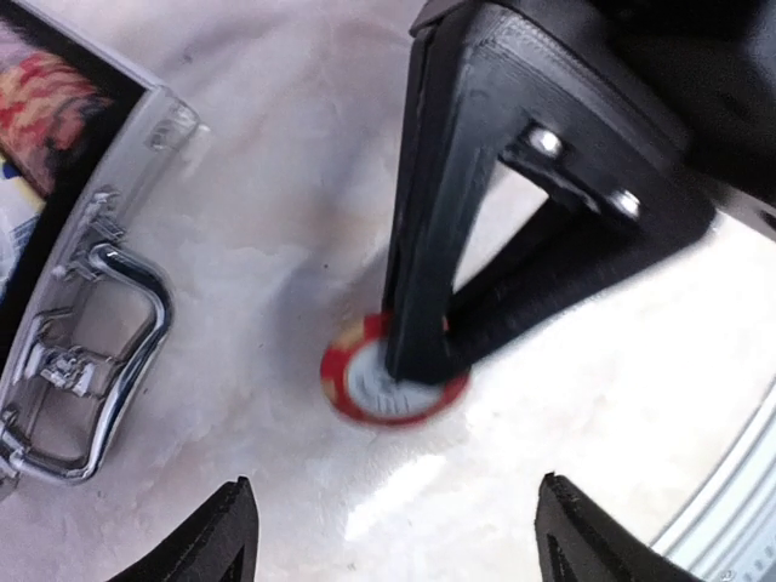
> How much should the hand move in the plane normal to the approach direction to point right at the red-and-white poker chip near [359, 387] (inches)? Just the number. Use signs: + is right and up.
[-0.3, 0.8]
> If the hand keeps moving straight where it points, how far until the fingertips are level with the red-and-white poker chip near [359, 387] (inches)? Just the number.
0.8
